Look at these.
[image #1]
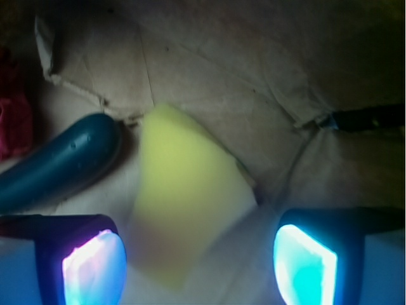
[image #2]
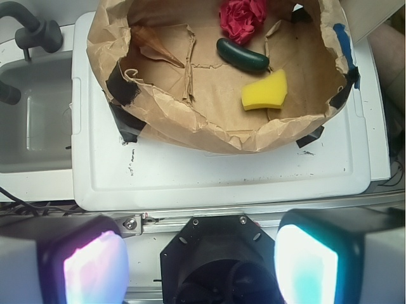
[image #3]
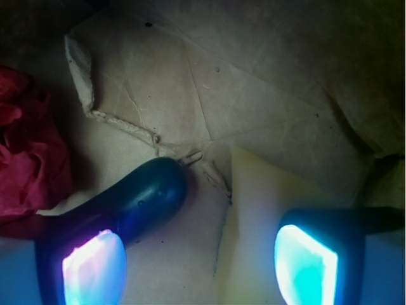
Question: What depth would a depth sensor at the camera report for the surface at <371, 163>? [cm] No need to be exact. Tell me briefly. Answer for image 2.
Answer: Depth: 28 centimeters.

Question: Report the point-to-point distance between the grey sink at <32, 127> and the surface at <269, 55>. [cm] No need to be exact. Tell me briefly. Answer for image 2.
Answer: Around 38 centimeters.

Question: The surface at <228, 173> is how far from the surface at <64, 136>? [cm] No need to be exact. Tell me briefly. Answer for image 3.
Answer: Just about 8 centimeters.

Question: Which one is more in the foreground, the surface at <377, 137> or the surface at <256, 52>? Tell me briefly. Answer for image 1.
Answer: The closer one is the surface at <377, 137>.

